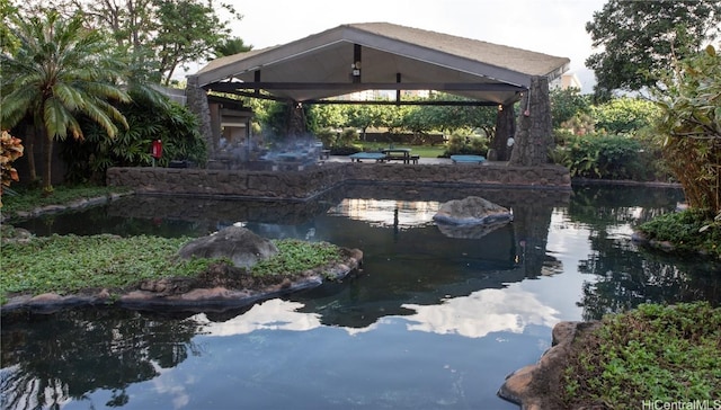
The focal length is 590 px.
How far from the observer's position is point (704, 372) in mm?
4008

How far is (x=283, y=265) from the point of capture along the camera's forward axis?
7.34m

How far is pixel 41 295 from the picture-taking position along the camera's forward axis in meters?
6.11

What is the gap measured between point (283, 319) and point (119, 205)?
28.4 ft

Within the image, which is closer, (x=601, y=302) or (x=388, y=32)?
(x=601, y=302)

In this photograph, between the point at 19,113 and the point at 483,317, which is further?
the point at 19,113

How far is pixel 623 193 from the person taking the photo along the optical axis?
18172 millimetres

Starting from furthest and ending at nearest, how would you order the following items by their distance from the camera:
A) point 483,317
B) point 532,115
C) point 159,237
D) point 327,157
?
1. point 327,157
2. point 532,115
3. point 159,237
4. point 483,317

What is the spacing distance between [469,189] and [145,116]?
953cm

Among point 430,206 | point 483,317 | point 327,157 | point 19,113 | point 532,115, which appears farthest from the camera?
point 327,157

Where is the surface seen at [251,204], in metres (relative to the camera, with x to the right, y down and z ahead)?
(-2.55, -0.01, 13.84)

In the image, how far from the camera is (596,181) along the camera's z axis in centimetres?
2086

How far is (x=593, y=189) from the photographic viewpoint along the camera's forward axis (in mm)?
18828

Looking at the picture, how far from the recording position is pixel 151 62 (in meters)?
15.6

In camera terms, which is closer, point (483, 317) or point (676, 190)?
point (483, 317)

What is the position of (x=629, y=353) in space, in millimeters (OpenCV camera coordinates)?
(2011, 1109, 4410)

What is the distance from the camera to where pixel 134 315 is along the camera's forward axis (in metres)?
5.95

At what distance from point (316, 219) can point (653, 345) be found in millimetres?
8005

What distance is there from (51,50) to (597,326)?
11236 mm

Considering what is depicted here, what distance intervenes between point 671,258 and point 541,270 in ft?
7.82

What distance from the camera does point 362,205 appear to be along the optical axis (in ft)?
46.6

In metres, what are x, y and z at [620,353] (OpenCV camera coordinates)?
(1.99, 1.13, 4.51)

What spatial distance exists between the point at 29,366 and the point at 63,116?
824 cm
